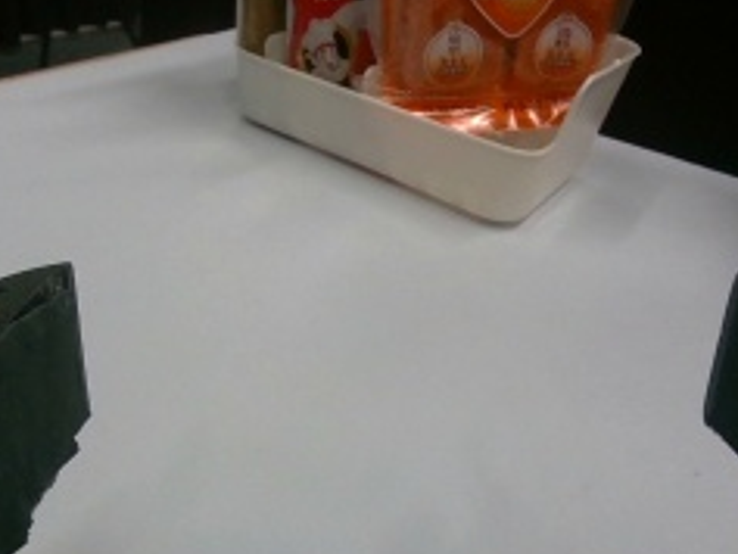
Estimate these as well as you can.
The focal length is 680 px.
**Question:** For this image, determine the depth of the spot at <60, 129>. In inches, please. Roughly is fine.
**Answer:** 16 inches

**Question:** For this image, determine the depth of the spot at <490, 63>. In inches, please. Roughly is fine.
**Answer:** 15 inches

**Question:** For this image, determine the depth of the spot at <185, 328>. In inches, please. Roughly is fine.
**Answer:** 11 inches

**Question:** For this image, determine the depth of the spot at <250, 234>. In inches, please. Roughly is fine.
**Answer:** 14 inches

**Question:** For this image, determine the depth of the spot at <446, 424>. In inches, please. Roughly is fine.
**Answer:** 10 inches

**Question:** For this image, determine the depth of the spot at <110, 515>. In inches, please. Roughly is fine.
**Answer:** 8 inches

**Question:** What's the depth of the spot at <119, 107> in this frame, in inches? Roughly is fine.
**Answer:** 18 inches

